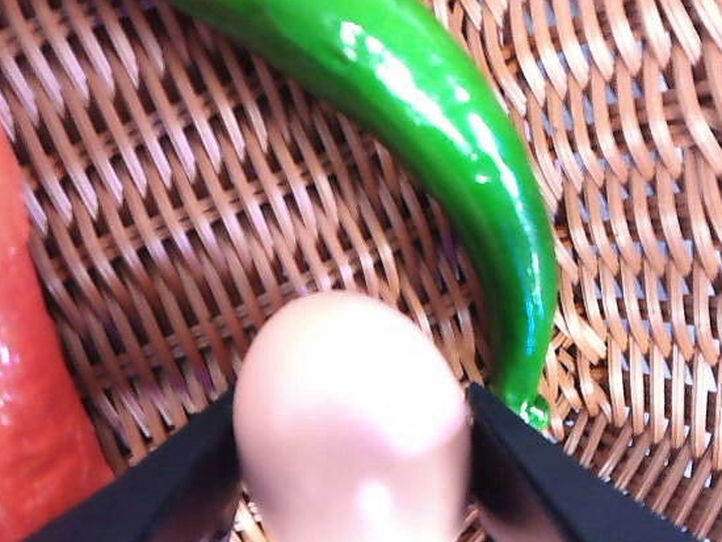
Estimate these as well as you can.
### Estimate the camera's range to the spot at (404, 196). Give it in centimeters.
14 cm.

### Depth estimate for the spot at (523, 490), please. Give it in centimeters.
9 cm.

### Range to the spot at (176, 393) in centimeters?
13 cm.

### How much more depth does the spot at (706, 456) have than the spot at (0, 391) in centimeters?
4 cm.

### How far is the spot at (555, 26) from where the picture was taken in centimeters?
12 cm.

